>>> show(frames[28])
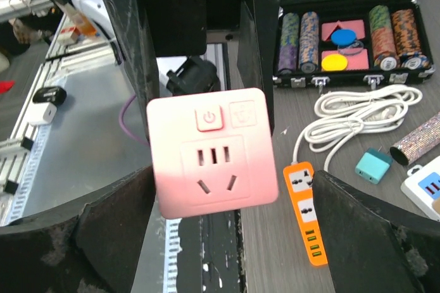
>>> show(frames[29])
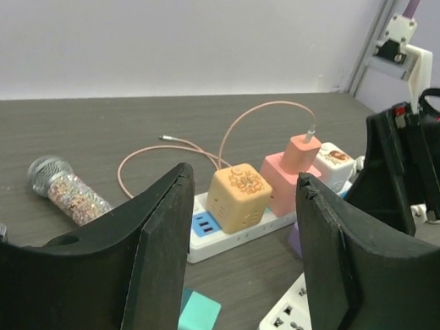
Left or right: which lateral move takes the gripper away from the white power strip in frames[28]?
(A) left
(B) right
(A) left

